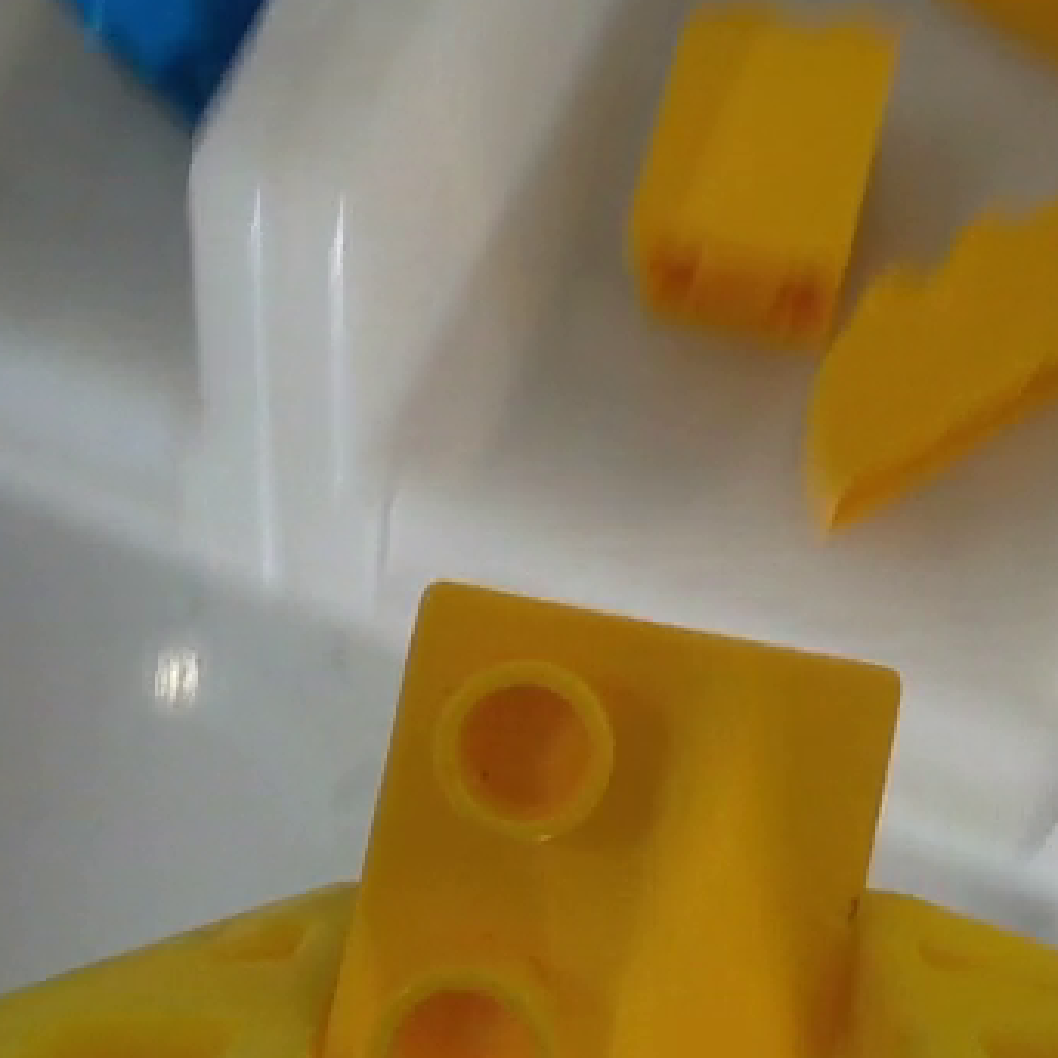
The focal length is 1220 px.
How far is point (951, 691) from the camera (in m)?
0.143
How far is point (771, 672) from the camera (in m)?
0.082
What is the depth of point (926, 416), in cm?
16.5
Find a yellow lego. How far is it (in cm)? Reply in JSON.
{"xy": [598, 960], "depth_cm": 7.1}
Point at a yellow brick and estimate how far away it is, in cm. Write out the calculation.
Pixel: (771, 116)
Opposite edges: (719, 326), (793, 19)
Apparent span = √((793 - 719)² + (326 - 19)²) = 316 px
True span ≈ 4.7 cm
Depth = focal length × true span / apparent span = 1220 × 4.7 / 316 = 18.1 cm
